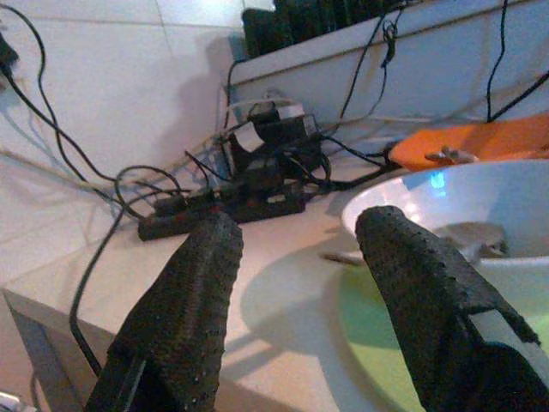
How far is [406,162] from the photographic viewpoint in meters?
0.36

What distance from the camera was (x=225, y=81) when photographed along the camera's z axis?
78.8cm

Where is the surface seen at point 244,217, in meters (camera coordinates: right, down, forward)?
(-0.043, 0.012, 0.488)

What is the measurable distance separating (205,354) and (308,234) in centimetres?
33.4

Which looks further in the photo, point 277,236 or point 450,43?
point 450,43

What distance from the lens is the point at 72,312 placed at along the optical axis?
340 mm

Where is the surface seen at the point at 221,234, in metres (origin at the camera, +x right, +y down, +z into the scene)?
(-0.014, 0.007, 0.091)

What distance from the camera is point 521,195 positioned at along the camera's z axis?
23.6cm

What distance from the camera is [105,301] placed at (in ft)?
1.18

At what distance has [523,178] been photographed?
23.8cm

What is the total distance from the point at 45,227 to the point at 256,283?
0.38 metres

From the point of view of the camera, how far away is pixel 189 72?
71.1 centimetres

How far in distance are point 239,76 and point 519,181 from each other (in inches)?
24.92

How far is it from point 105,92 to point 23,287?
1.060 feet

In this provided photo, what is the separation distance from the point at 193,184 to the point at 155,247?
0.783 ft

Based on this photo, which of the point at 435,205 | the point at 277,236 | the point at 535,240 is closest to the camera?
the point at 535,240

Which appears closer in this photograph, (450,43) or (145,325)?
(145,325)

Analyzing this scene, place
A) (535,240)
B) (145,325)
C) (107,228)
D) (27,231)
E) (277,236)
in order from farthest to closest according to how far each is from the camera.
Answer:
(107,228)
(27,231)
(277,236)
(535,240)
(145,325)

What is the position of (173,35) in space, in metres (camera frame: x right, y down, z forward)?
(-0.202, -0.346, 0.683)

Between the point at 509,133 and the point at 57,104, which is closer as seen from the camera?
the point at 509,133

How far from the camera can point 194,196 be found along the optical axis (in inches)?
20.16

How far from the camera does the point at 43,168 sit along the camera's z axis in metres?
0.50

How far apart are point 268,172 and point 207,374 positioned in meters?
0.40
